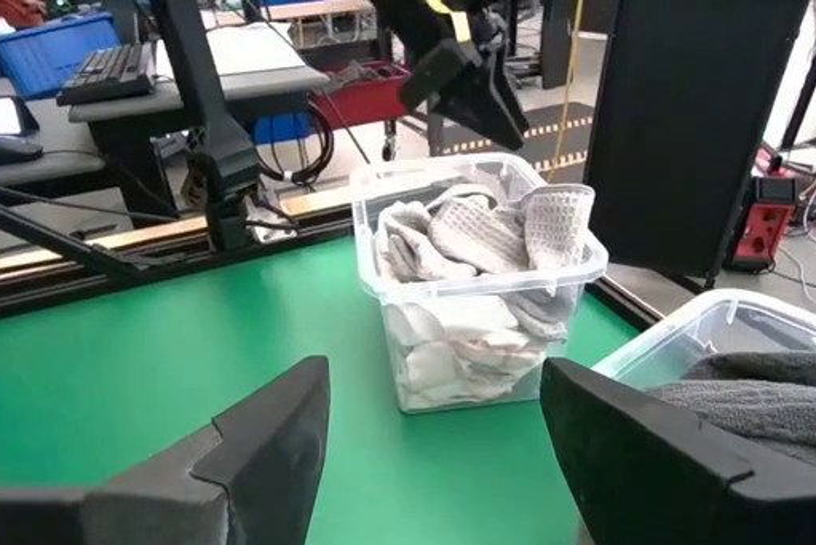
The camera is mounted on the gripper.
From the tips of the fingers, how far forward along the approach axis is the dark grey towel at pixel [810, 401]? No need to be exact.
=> 0.11 m.
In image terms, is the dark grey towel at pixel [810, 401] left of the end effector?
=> No.
